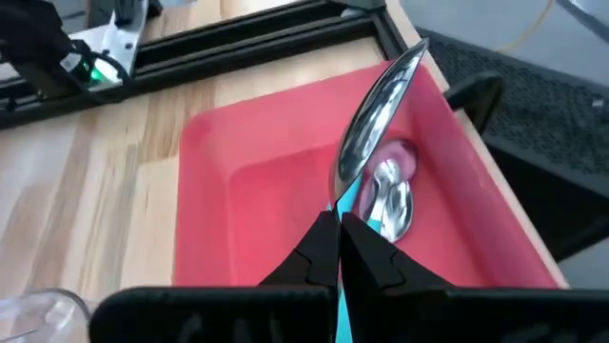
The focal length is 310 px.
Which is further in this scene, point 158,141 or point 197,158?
point 158,141

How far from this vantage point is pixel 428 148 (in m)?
0.251

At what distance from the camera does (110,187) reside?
0.994 ft

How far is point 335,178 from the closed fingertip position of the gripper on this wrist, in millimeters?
17

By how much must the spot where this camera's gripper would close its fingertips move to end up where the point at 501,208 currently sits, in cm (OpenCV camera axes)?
(10.2, 0.1, 6.8)

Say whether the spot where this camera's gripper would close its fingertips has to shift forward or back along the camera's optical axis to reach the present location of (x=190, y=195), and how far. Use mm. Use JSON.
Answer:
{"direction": "forward", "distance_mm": 104}

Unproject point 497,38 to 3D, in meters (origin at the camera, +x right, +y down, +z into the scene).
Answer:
(0.969, -0.700, 1.563)

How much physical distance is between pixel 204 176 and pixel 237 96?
0.133m

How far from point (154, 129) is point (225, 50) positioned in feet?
0.389

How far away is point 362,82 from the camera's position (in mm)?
242

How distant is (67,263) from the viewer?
0.268m

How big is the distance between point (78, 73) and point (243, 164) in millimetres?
236

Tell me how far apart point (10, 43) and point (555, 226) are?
82.1cm

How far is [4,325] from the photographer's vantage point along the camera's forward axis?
24.9 centimetres

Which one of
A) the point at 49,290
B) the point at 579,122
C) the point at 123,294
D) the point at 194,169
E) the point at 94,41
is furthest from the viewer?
the point at 579,122

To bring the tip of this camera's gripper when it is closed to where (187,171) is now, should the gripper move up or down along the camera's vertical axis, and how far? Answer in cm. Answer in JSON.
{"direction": "up", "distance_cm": 2.1}

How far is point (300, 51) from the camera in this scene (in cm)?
35.3

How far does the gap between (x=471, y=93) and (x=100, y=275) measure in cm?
34.3

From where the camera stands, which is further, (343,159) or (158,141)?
(158,141)

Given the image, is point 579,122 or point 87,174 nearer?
point 87,174

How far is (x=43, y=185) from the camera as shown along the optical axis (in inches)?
12.68

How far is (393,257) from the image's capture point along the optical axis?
2.81 inches

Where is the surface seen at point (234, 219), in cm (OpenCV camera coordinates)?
(-6.2, 3.7, 25.8)

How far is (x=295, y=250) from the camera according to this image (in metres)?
0.076

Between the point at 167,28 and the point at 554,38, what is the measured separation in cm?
183.1

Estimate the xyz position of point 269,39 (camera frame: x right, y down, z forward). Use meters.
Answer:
(-0.044, -0.154, 0.349)

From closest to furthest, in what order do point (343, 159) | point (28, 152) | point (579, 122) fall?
point (343, 159)
point (28, 152)
point (579, 122)
